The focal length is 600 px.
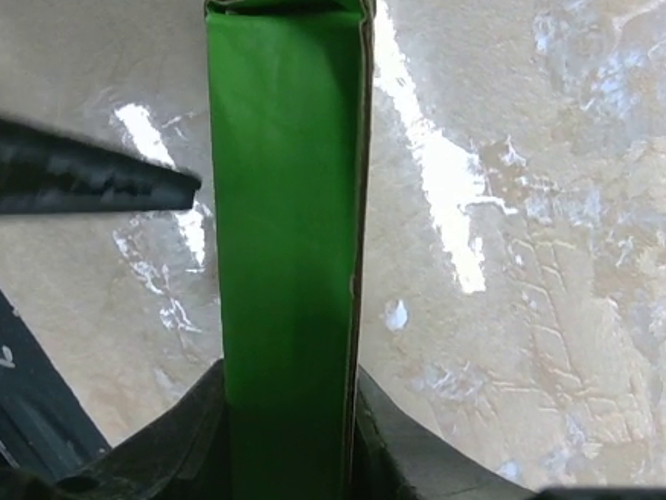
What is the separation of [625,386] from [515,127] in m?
0.100

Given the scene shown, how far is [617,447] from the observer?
0.217 meters

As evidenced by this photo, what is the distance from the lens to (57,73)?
162mm

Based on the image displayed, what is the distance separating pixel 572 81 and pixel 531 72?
12mm

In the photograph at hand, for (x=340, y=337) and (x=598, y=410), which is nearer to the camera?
(x=340, y=337)

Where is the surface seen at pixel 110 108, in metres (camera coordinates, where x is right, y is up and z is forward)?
(-0.062, 0.039, 0.166)

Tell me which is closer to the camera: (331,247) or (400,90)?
(331,247)

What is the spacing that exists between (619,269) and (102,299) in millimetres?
164

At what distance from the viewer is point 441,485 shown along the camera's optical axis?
0.071 meters

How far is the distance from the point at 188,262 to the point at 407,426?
0.344ft

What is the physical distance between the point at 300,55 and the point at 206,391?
0.210 ft

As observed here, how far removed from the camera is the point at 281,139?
0.092m

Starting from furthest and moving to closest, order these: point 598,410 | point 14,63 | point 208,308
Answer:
point 598,410, point 208,308, point 14,63

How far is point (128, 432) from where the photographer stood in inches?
7.77

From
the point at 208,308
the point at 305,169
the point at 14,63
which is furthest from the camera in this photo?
the point at 208,308

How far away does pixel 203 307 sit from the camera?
0.611 ft

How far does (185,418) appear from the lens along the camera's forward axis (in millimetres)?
98

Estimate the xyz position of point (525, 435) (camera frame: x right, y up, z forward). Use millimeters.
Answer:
(68, -66, 212)

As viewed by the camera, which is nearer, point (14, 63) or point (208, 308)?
point (14, 63)

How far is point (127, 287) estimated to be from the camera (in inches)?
7.16

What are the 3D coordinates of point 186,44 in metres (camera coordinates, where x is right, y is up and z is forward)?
(-0.039, 0.055, 0.163)

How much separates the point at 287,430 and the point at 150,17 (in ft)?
0.379

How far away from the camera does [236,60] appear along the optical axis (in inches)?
3.48
